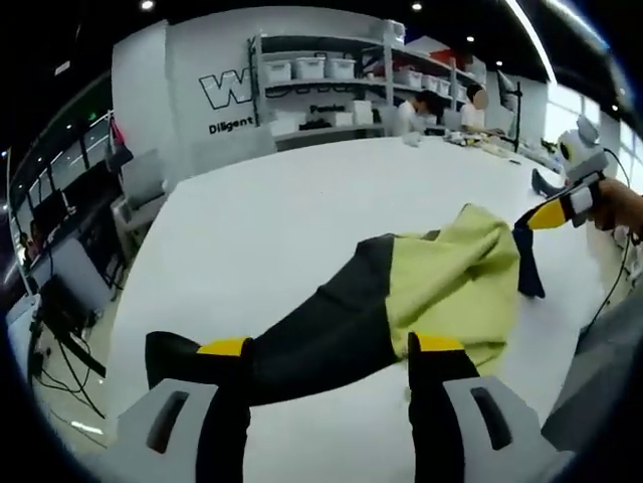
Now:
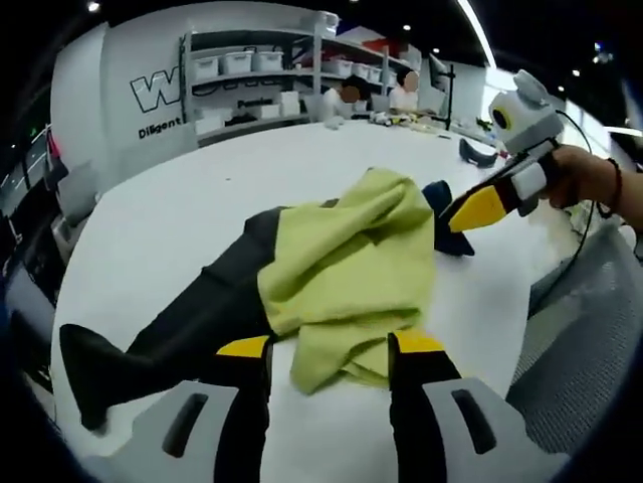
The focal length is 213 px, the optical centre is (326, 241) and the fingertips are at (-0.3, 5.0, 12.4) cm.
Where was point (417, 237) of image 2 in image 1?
[505, 278]
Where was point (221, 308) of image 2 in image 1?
[346, 330]
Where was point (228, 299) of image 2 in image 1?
[352, 322]
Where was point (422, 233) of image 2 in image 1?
[509, 274]
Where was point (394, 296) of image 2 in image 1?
[488, 330]
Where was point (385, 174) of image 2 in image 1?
[482, 214]
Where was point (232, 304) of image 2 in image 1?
[357, 327]
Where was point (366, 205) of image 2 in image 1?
[472, 246]
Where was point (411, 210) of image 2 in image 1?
[504, 254]
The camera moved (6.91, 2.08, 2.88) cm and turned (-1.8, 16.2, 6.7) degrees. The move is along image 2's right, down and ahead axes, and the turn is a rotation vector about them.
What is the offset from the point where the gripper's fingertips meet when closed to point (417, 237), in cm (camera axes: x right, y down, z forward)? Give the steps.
Same point in image 1: (505, 278)
Lens distortion: too large to triangulate
Depth ≈ 23.5 cm
Right of the camera ≈ 10.8 cm
Down from the camera ≈ -0.4 cm
From the fingertips = (right, down, depth) − fingertips = (10.8, -0.4, 23.5) − (-0.3, 5.0, 12.4) = (11.1, -5.4, 11.1) cm
Would the fingertips close on that exact spot? no
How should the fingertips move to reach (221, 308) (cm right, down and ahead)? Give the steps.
Same point in image 1: (346, 330)
Lens distortion: too large to triangulate
Depth ≈ 16.9 cm
Right of the camera ≈ -9.4 cm
Down from the camera ≈ 6.1 cm
From the fingertips = (right, down, depth) − fingertips = (-9.4, 6.1, 16.9) − (-0.3, 5.0, 12.4) = (-9.1, 1.1, 4.5) cm
Would the fingertips close on that exact spot? no
